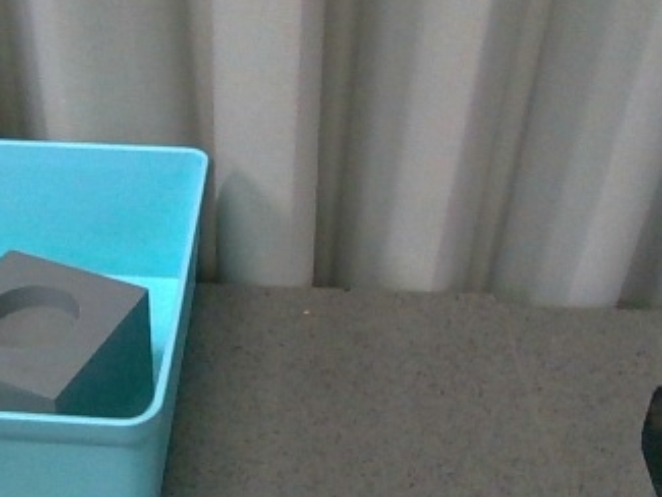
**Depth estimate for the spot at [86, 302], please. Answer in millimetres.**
406 mm

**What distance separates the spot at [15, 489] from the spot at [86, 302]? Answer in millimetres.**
101 mm

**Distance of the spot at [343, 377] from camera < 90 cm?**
Yes

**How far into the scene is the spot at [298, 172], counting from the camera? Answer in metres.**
0.527 m

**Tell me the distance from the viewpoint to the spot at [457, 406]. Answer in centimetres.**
48.9 cm

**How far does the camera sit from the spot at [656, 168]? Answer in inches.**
21.1 in

